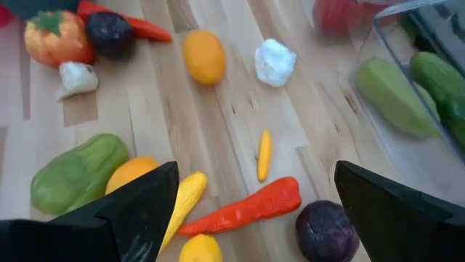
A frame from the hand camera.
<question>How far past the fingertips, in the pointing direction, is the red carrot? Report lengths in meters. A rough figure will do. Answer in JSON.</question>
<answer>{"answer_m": 0.11}</answer>
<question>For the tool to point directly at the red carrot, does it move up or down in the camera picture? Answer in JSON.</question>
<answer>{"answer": "down"}</answer>
